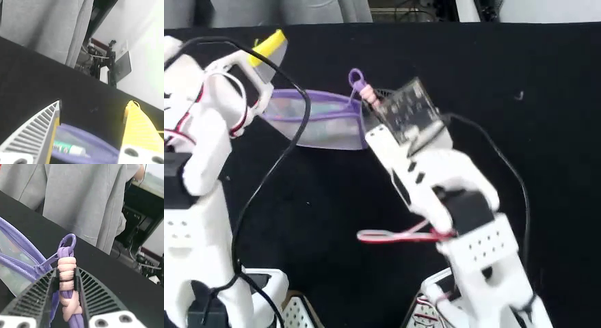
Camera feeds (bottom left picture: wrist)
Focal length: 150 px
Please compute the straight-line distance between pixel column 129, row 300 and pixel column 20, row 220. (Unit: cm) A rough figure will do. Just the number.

37

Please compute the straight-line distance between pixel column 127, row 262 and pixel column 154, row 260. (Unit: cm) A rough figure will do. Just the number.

33

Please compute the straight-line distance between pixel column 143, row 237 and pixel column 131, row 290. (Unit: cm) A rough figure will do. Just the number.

135

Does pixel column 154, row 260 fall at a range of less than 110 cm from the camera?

no

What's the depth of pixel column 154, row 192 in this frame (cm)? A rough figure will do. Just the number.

129

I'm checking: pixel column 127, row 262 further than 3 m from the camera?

no

